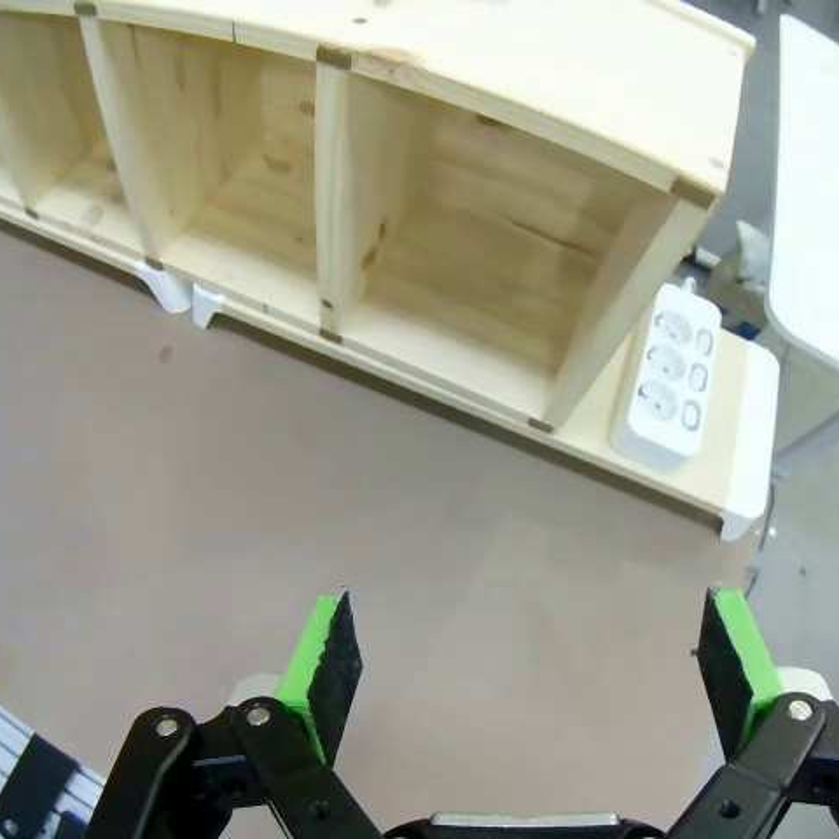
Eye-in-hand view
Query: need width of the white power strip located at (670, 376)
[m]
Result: 0.075
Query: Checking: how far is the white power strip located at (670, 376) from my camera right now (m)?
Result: 0.540
